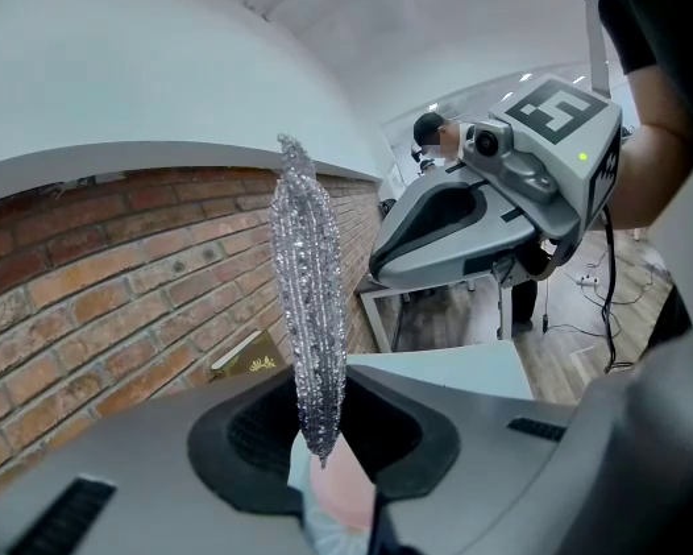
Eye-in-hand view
> What's nearer the camera in this picture, the spot at pixel 225,231 or the spot at pixel 353,185? Format: JSON
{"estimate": "spot at pixel 225,231"}
> From this vantage point, how far off is the spot at pixel 423,338, in cm? Round it. Format: JSON
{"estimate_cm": 163}
> I'm trying to figure out if the spot at pixel 448,244 or the spot at pixel 283,128 is closer to the camera. Which? Format: JSON
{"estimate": "spot at pixel 448,244"}
> please estimate depth for the spot at pixel 186,364
Give it in cm. Round it. Format: JSON
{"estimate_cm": 32}
> How much distance separates the camera from the spot at pixel 366,204, in cm? Round it. Format: JSON
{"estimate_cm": 189}
> Could you work out the distance between the spot at pixel 448,244 and the spot at pixel 353,185, in cm? Round it. Format: JSON
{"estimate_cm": 173}
> What's the as-the-crow-flies distance from the spot at pixel 283,128 to the spot at pixel 186,364, in cm? Round it. Format: JSON
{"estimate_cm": 76}
